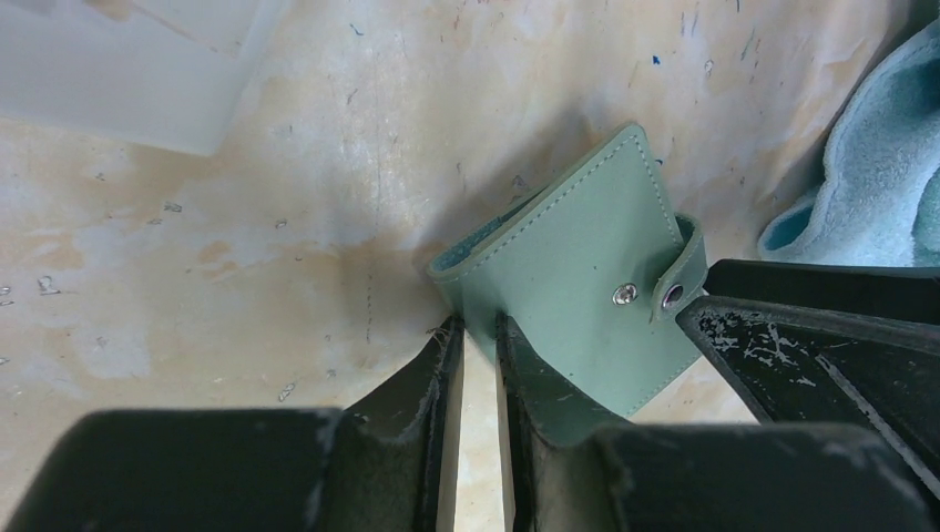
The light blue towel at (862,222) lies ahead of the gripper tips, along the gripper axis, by 6.3 centimetres.
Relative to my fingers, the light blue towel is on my right.
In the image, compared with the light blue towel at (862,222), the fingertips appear lower.
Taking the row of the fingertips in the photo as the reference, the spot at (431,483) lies below it.
